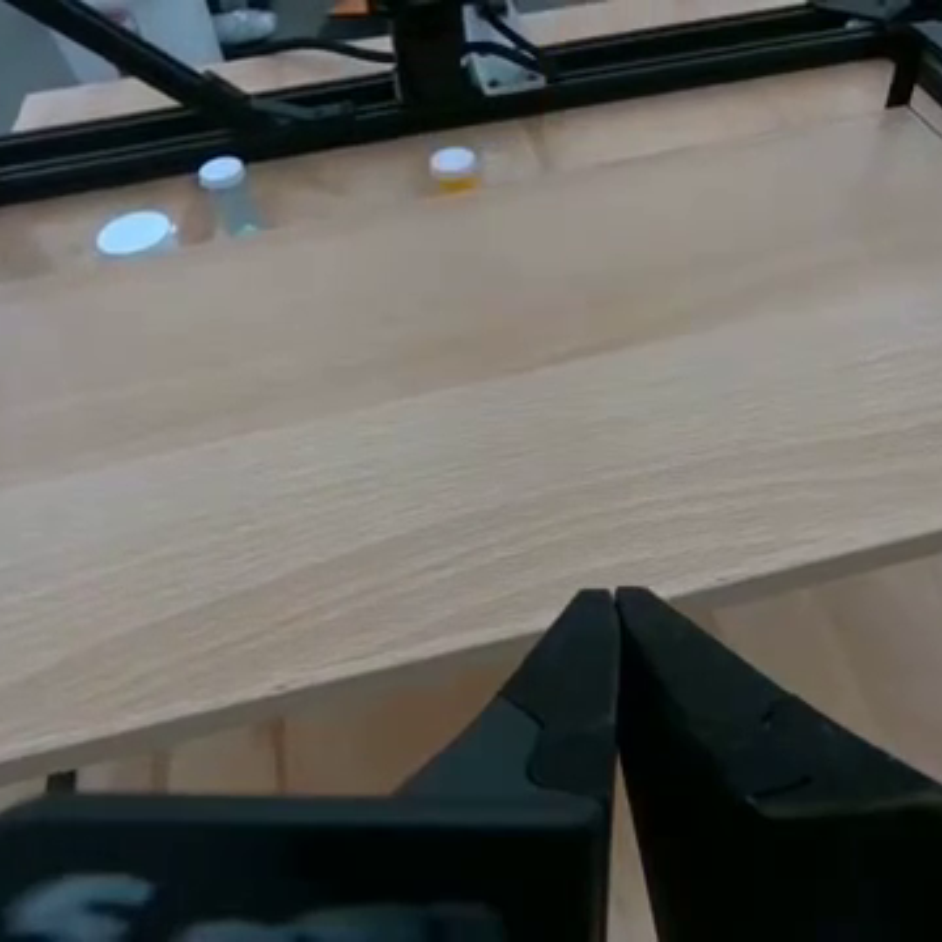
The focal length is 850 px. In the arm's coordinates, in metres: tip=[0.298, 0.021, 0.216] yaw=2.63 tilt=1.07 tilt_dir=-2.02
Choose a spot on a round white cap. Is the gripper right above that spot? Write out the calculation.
Round white cap: at (137, 231)
Going straight down, the gripper lands at: (617, 826)
Error right in the picture ≈ -0.228 m
Error up in the picture ≈ 0.323 m
Picture right, in the arm's axes = (cos(yaw), sin(yaw)) = (cos(2.63), sin(2.63)) = (-0.872, 0.490)
Picture up, in the arm's axes = (-sin(yaw), cos(yaw)) = (-0.490, -0.872)
Move = error right × picture right + error up × picture up = -0.228 × (-0.872, 0.490) + 0.323 × (-0.490, -0.872) = (0.041, -0.393) m
Target = tip + move = (0.298, 0.021) + (0.041, -0.393) = (0.339, -0.372) m
Length of the move = √(0.041² + (-0.393)²) = 0.395 m
Lined up (within 0.02 m)? 0.395 ≥ 0.02, so no
